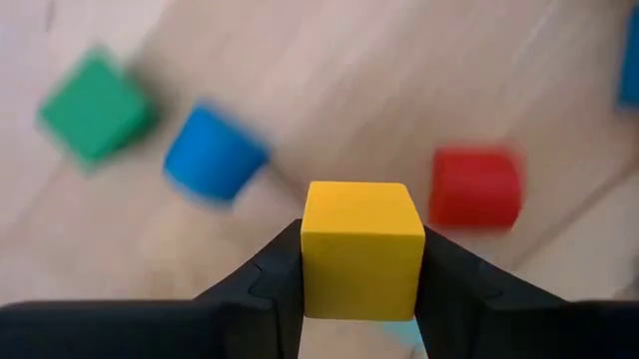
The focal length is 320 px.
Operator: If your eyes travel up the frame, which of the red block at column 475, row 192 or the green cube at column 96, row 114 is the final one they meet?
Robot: the green cube
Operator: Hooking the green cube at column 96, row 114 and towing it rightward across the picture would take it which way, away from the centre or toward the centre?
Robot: toward the centre
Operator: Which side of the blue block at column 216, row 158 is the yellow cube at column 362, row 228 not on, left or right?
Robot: left
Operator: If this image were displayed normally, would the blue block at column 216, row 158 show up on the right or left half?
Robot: left
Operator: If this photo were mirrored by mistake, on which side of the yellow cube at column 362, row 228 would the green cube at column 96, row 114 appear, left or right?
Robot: right
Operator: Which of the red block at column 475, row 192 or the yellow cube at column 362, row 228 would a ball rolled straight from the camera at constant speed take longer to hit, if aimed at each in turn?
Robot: the red block
